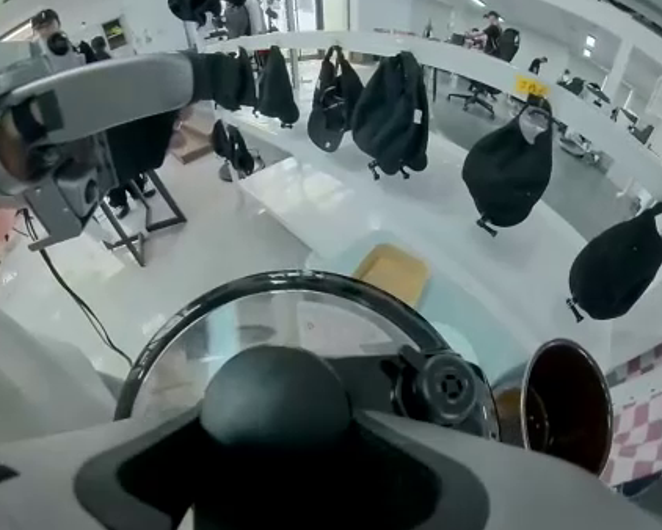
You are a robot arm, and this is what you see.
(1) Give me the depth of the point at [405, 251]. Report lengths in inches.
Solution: around 19.0 inches
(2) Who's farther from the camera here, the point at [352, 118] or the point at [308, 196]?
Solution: the point at [308, 196]
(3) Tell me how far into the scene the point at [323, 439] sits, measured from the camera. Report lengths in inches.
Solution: around 3.0 inches
